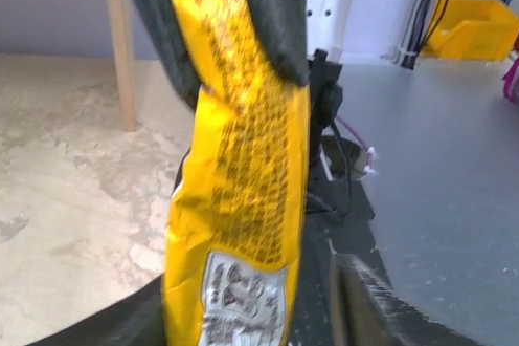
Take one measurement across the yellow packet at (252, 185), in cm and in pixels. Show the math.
Physical size ≈ 2.8 cm
Edge pixels: (177, 185), (304, 186)
Size in pixels = √((304 - 177)² + (186 - 185)²) = 127 px
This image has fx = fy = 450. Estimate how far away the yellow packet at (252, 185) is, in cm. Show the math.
Depth = focal length · physical size / size in pixels = 450 · 2.8 / 127 = 9.9 cm
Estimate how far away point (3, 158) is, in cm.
50.2
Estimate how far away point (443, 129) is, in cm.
66.4
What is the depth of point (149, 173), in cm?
51.9
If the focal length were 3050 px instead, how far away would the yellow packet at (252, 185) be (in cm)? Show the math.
Depth = focal length · physical size / size in pixels = 3050 · 2.8 / 127 = 67.2 cm
